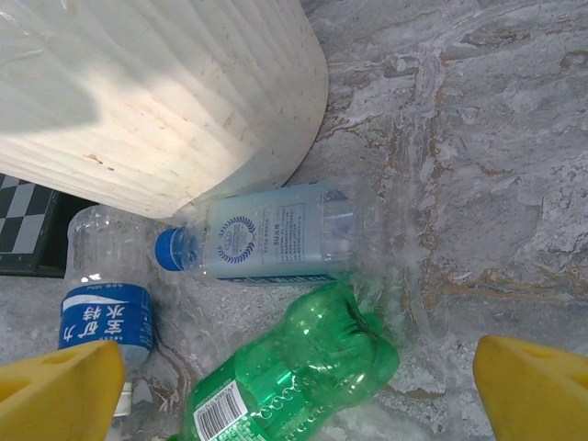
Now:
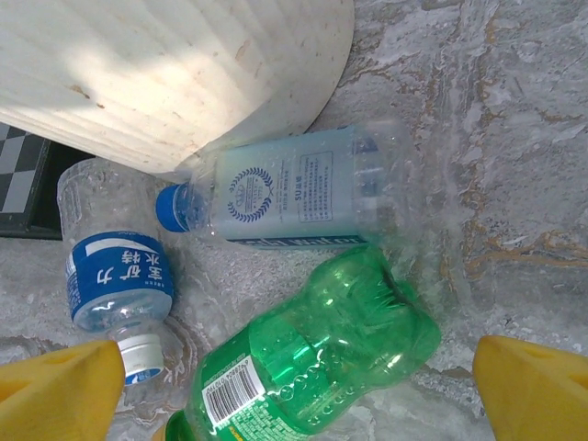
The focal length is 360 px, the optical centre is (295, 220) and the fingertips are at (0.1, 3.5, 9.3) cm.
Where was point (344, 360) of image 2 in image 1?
[314, 383]
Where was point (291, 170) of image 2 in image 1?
[271, 219]
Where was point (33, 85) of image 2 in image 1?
[57, 156]
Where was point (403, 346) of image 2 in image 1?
[365, 369]
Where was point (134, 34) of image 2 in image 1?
[141, 116]
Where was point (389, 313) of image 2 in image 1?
[351, 341]
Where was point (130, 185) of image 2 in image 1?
[132, 229]
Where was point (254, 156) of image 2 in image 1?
[239, 206]
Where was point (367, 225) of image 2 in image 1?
[334, 265]
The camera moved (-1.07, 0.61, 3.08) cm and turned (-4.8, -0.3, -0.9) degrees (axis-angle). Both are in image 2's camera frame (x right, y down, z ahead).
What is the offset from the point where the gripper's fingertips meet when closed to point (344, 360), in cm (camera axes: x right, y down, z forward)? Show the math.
Same point in image 1: (314, 383)
Lens distortion: small
Corrected for the turn = (314, 383) rotated by (4.8, 0.3, 0.9) degrees = (313, 348)
Disparity in x = 313 - 344 = -31 px
Pixels from centre = 313 - 295 = 18 px
Depth = (focal length * move right - pixels from centre * move ahead) / disparity = (360 * (-1.07) - 18 * 3.08) / (-31) = (-385.2 - 55.44) / (-31) = -440.64 / (-31) = 14.2 cm
Right of the camera = (x - centre x) * depth / focal length = (344 - 295) * 14.2 / 360 = 1.9 cm
Down from the camera = (y - centre y) * depth / focal length = (360 - 220) * 14.2 / 360 = 5.5 cm
Offset = (right, down, depth) - fingertips = (1.9, 5.5, 14.2) - (0.1, 3.5, 9.3) = (1.8, 2.0, 4.9) cm
Between the fingers? no
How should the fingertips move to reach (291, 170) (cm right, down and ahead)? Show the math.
Same point in image 1: (271, 219)
Lens distortion: small
Corrected for the turn = (271, 219) rotated by (4.8, 0.3, 0.9) degrees = (273, 188)
Disparity in x = 273 - 291 = -18 px
Pixels from centre = 273 - 295 = -22 px
Depth = (focal length * move right - pixels from centre * move ahead) / disparity = (360 * (-1.07) - (-22) * 3.08) / (-18) = (-385.2 - (-67.76)) / (-18) = -317.44 / (-18) = 17.6 cm
Right of the camera = (x - centre x) * depth / focal length = (291 - 295) * 17.6 / 360 = -0.2 cm
Down from the camera = (y - centre y) * depth / focal length = (170 - 220) * 17.6 / 360 = -2.4 cm
Offset = (right, down, depth) - fingertips = (-0.2, -2.4, 17.6) - (0.1, 3.5, 9.3) = (-0.3, -5.9, 8.3) cm
Between the fingers? no
